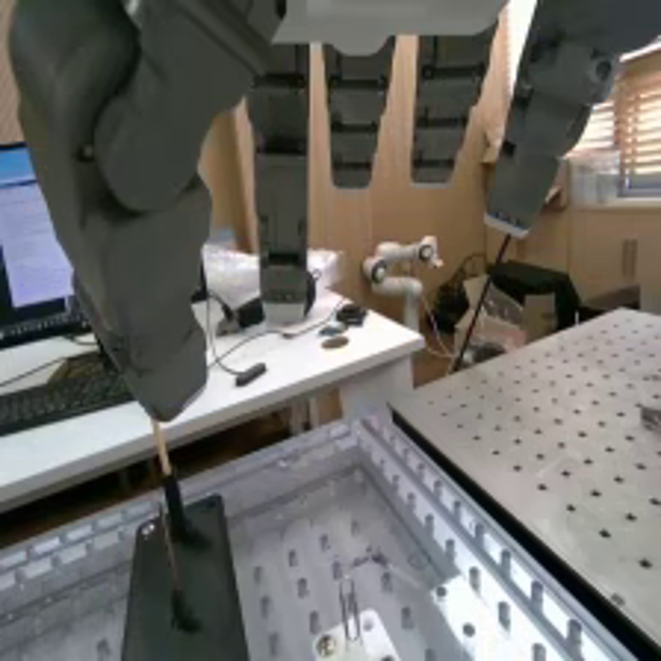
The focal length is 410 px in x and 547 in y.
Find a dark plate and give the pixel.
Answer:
(184,582)

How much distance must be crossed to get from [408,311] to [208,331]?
194.5 centimetres

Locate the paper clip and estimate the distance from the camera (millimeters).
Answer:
[349,603], 251 millimeters

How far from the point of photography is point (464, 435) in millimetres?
390

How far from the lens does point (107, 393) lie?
2.518ft

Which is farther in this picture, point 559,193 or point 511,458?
point 559,193

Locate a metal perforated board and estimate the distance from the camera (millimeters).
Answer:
(576, 429), 368 millimeters

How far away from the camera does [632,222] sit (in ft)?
7.724

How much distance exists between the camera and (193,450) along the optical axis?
117.1cm

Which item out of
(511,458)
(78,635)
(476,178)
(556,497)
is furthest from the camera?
(476,178)

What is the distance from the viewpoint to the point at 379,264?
8.738 feet

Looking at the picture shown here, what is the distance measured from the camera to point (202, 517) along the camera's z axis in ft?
1.080

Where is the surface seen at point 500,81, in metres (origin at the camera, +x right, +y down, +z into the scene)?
(1.288, -1.456, 3.126)

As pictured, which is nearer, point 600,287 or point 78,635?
point 78,635

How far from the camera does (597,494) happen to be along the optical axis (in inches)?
11.81

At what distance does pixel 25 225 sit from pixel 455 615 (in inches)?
40.73

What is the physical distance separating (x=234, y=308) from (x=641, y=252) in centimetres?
241.3

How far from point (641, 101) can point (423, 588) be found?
2.898 m

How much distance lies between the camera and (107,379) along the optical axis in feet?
2.749

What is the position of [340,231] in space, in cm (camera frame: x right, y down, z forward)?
(4.1, -49.6, 273.9)
